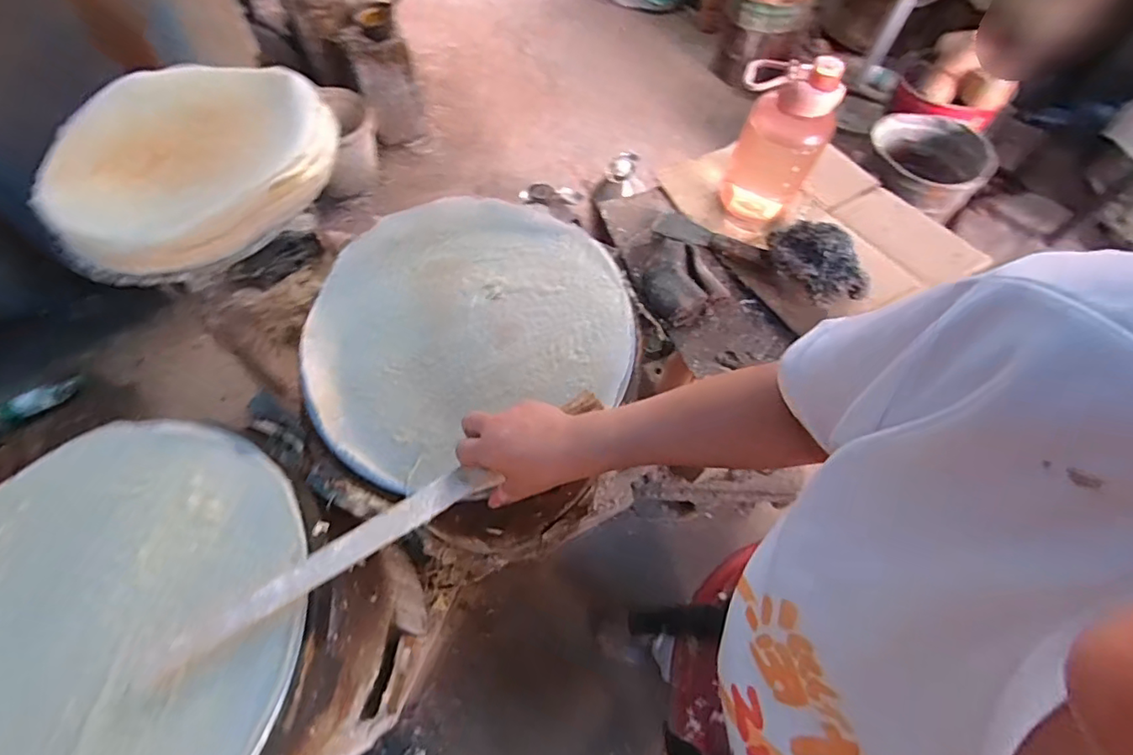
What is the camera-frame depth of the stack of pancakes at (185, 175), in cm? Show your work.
Edge pixels: (36, 175), (331, 175)
Actual size across the view ≈ 41.0 cm
Size in pixels = 331 − 36 = 295 px
Focal length ≈ 540 px
Depth = focal length × actual size ÷ size in pixels = 540 × 41.0 ÷ 295 = 75.1 cm
